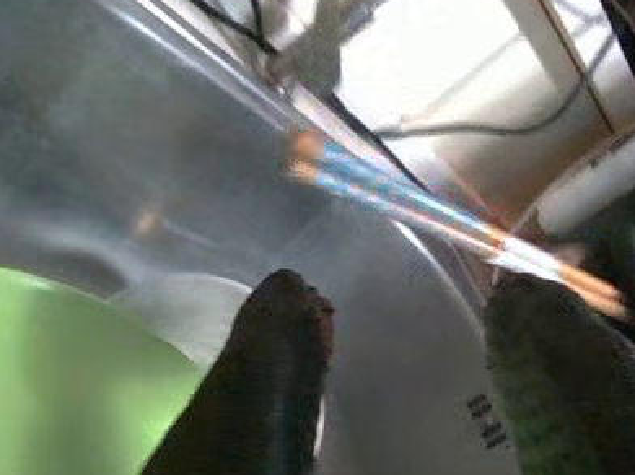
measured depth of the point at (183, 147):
45.1 centimetres
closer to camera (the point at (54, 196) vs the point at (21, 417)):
the point at (21, 417)
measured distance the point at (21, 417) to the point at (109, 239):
18.5 centimetres
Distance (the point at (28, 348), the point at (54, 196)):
13.1 centimetres
